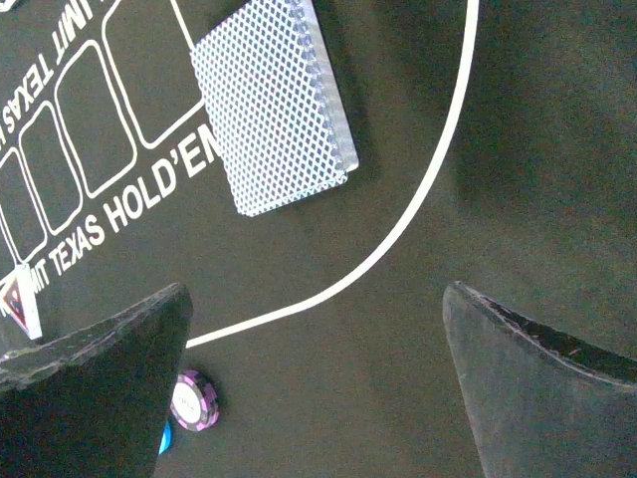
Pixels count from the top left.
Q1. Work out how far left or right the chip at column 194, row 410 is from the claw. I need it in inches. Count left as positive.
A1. 3

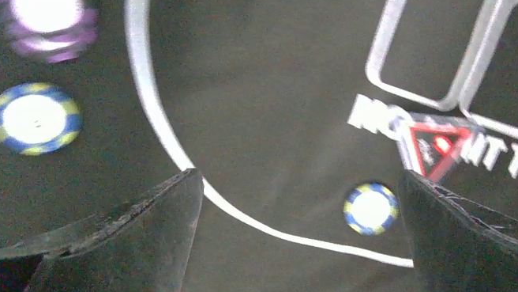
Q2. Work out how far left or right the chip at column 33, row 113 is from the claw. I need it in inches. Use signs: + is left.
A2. 6

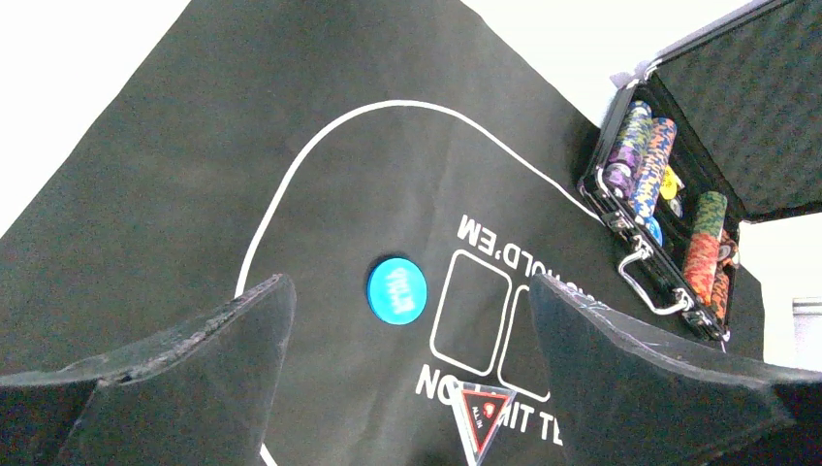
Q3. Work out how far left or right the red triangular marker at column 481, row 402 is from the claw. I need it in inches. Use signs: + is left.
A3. -2

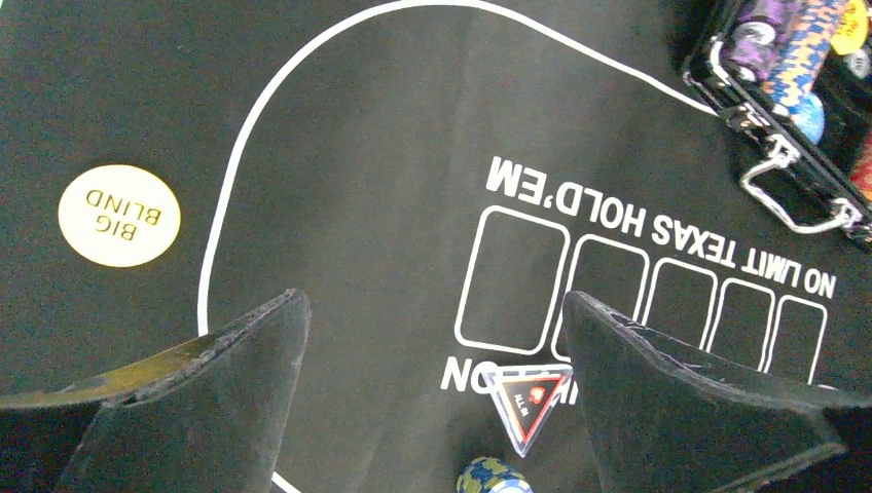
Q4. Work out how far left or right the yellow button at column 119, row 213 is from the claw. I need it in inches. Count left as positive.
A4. 6

